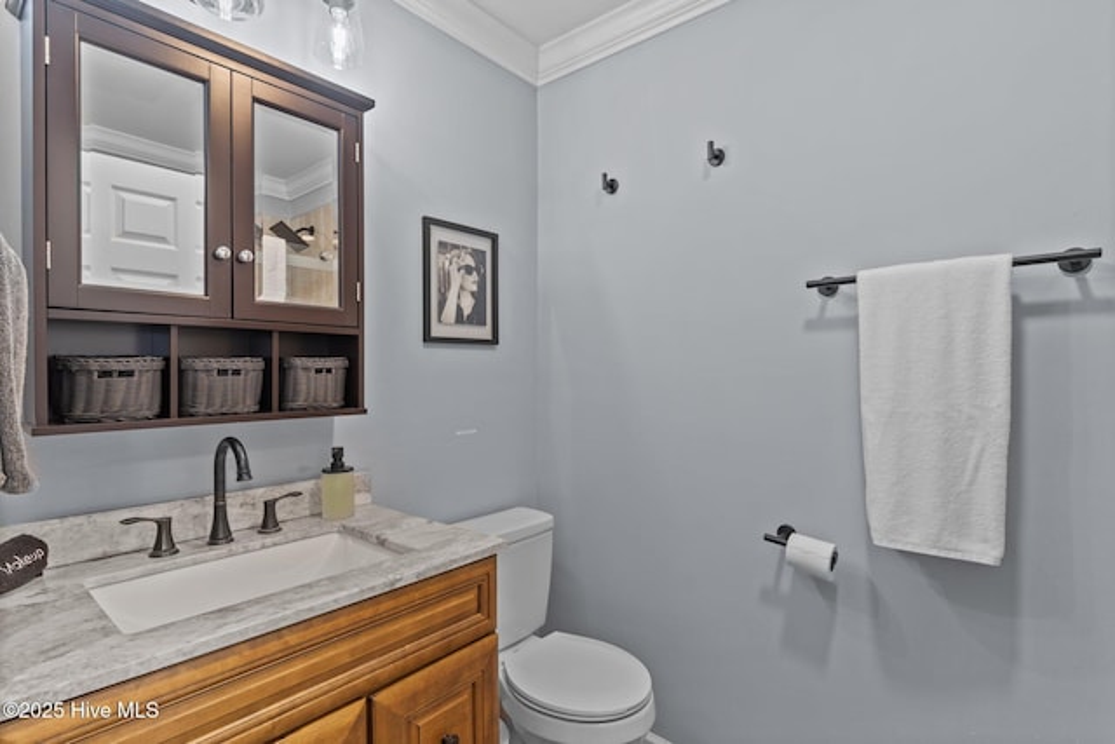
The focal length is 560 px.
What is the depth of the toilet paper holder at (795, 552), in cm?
157.2
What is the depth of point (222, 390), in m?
1.222
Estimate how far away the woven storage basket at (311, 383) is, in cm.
138.3
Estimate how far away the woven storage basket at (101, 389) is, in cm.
106.8
